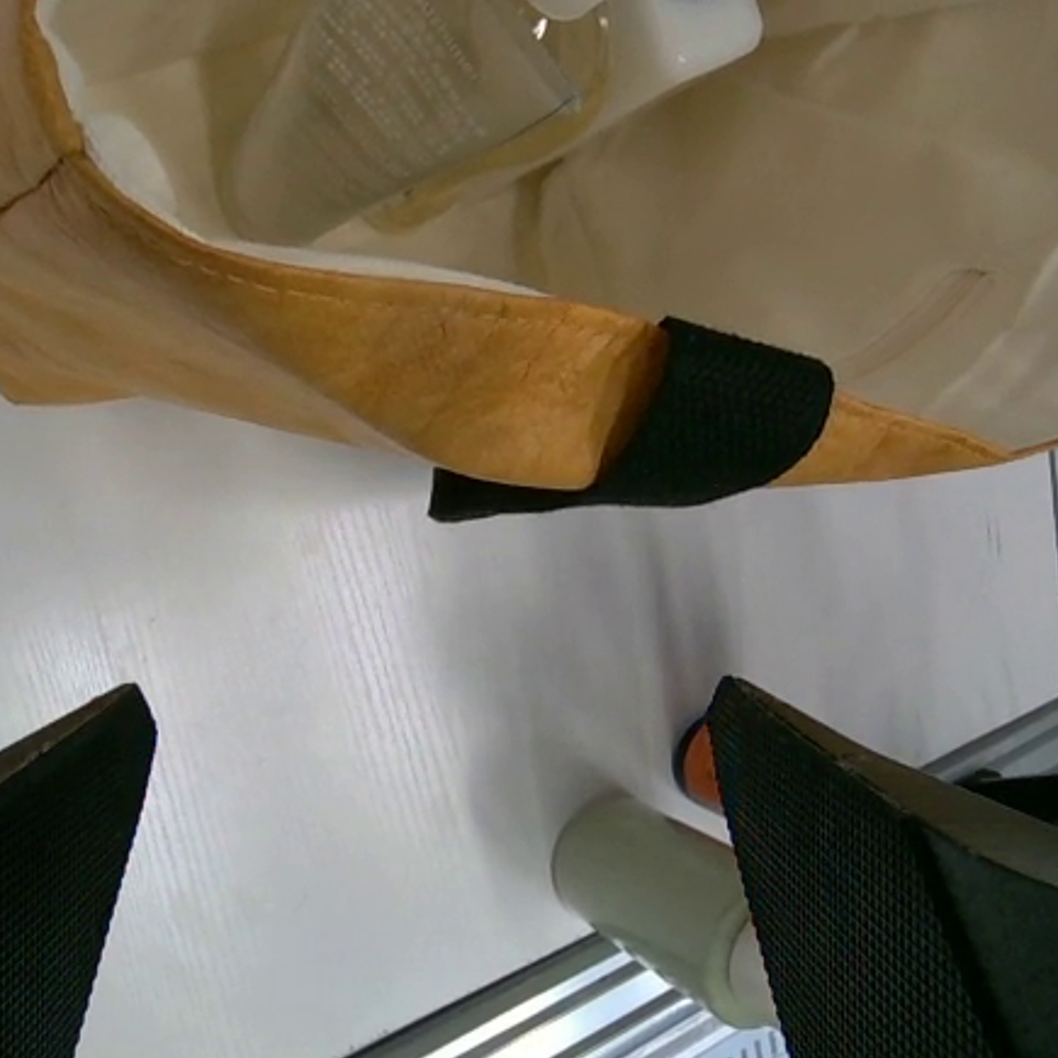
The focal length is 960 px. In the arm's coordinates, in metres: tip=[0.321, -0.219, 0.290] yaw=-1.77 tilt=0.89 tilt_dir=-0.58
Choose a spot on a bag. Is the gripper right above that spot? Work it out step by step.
Bag: pixel (935, 210)
Spot straight below the gripper: (145, 590)
Offset right in the picture ≈ 0.201 m
Offset up in the picture ≈ 0.121 m
Picture right, in the arm's axes = (cos(yaw), sin(yaw)) = (cos(-1.77), sin(-1.77)) = (-0.198, -0.980)
Picture up, in the arm's axes = (-sin(yaw), cos(yaw)) = (0.980, -0.198)
Move = offset right × picture right + offset up × picture up = 0.201 × (-0.198, -0.980) + 0.121 × (0.980, -0.198) = (0.079, -0.221) m
Goal = tip + move = (0.321, -0.219) + (0.079, -0.221) = (0.400, -0.440) m
Length of the move = √(0.079² + (-0.221)²) = 0.235 m
Lined up (within 0.02 m)? 0.235 ≥ 0.02, so no
